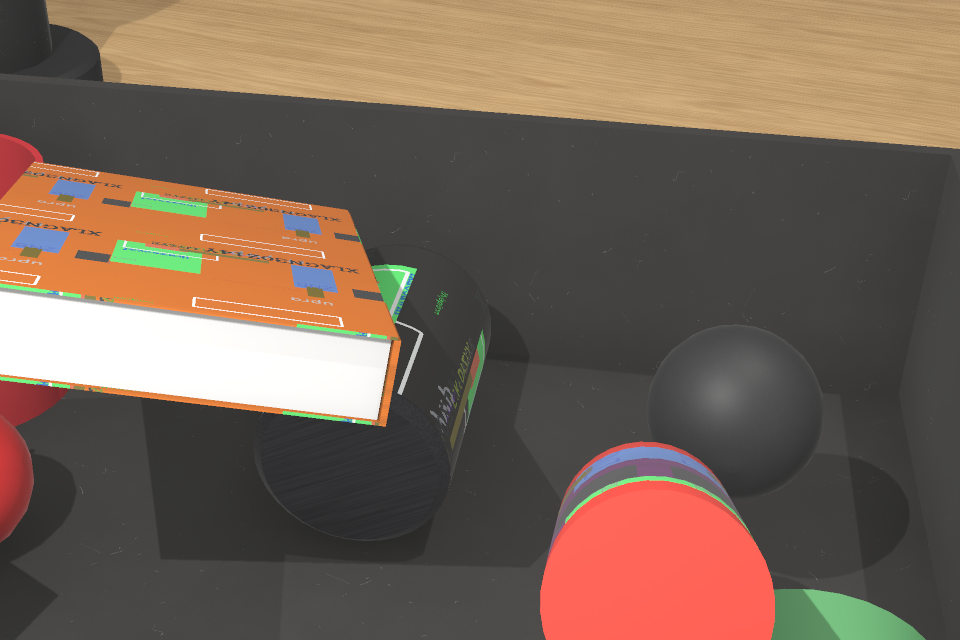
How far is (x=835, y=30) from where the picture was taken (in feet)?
3.39

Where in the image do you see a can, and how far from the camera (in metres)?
(423,418), 0.476 metres

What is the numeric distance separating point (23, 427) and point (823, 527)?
0.33 meters

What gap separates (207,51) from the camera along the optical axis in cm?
96.7

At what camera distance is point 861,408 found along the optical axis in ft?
1.95

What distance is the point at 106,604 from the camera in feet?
1.57

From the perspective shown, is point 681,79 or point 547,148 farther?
point 681,79

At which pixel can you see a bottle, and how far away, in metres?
(653, 554), 0.295 metres

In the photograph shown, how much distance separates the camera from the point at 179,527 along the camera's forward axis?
1.691 feet

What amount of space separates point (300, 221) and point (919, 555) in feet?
0.88

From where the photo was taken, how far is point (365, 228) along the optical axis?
602 millimetres

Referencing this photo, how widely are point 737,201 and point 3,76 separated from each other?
32.7 cm

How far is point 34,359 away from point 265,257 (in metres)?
0.10

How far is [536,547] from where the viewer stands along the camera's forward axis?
510 mm

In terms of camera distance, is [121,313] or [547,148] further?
[547,148]

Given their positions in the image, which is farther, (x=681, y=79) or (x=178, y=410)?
(x=681, y=79)

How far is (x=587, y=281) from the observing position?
599 millimetres

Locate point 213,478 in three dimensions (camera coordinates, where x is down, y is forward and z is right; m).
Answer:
(0.064, 0.542, -0.108)

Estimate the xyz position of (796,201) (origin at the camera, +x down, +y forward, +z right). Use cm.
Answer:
(-5.0, 56.4, 13.3)
